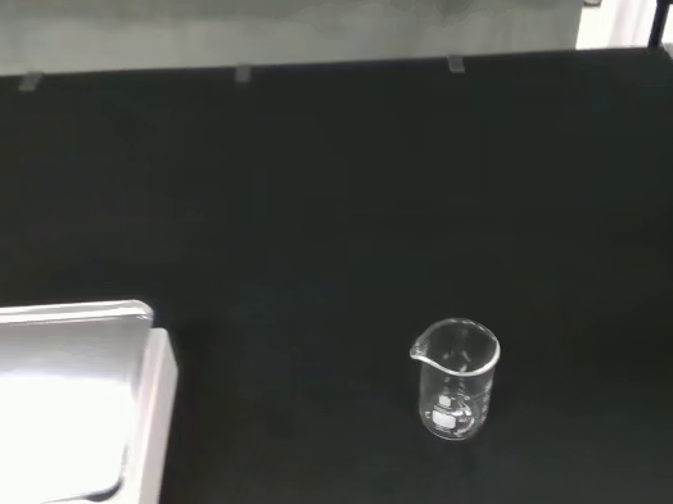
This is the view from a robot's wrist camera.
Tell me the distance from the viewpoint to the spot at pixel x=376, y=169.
The distance between the lens and the spot at pixel x=376, y=169 is 0.827 metres.

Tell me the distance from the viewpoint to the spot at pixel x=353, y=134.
The distance between the lens and the spot at pixel x=353, y=134 is 0.879 metres.

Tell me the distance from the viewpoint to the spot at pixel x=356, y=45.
The distance between the lens and the spot at pixel x=356, y=45 is 1.102 metres.

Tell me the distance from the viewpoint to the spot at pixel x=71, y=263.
The distance between the lens and the spot at pixel x=71, y=263 is 0.725 metres.

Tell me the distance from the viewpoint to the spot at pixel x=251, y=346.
The distance between the lens and the spot at pixel x=251, y=346 is 0.642 metres.

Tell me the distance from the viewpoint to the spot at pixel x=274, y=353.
The distance between the lens and the spot at pixel x=274, y=353 is 0.636 metres.

